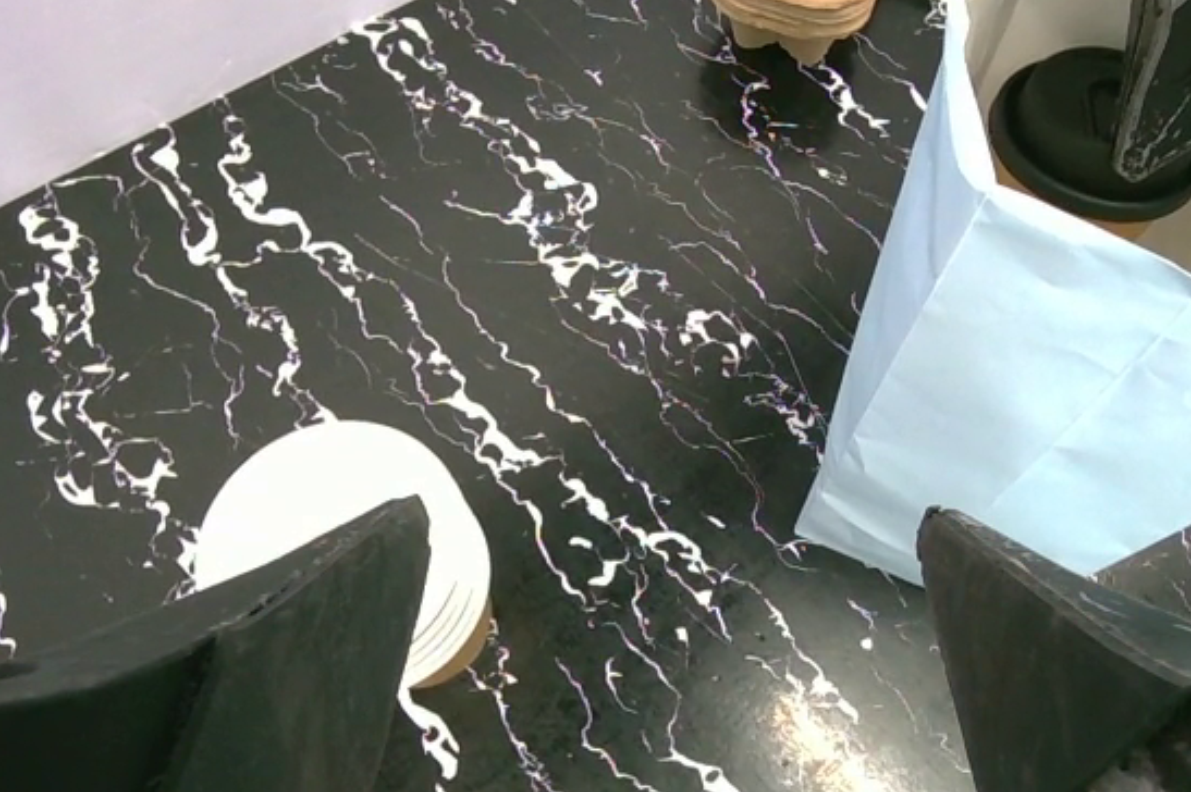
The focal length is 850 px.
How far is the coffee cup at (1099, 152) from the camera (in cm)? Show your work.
Actual span ~ 8.5 cm
Endpoints: (1023, 68), (1160, 218)
Apparent span = sqrt((1160 - 1023)**2 + (218 - 68)**2) = 203 px
Depth = focal length * actual span / apparent span = 850 * 8.5 / 203 = 35.6 cm
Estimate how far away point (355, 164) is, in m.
0.52
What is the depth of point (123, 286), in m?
0.48
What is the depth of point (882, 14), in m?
0.59
